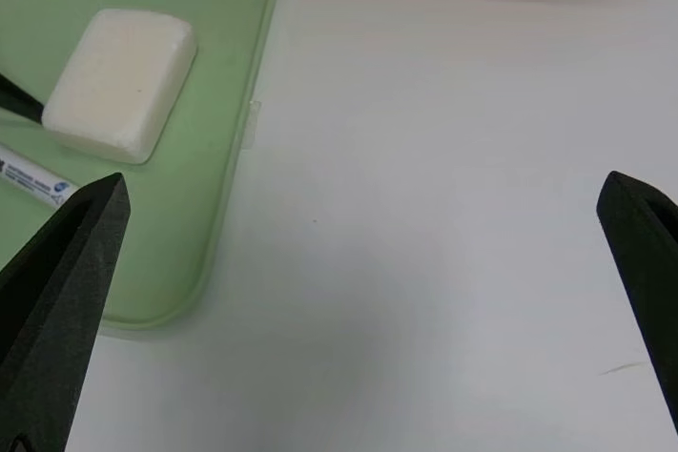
1. Before I do anything, I need to know how wide the white sponge-like block near (110, 104) is. (in mm)
62 mm
2. What is the depth value of the white sponge-like block near (110, 104) (mm)?
326 mm
